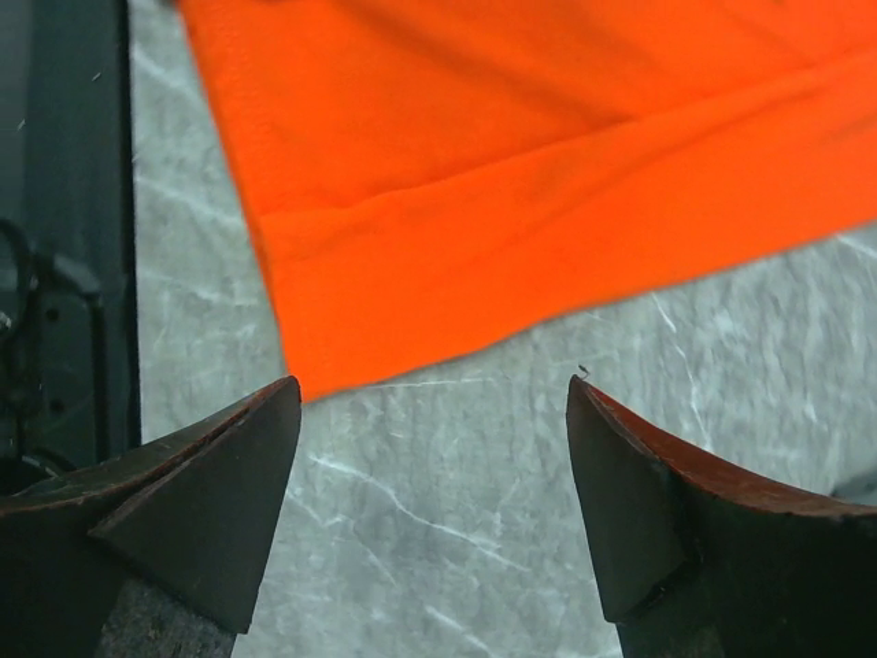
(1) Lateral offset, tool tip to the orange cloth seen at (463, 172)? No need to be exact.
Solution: right 0.01 m
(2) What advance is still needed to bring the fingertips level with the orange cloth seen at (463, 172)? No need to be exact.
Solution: 0.14 m
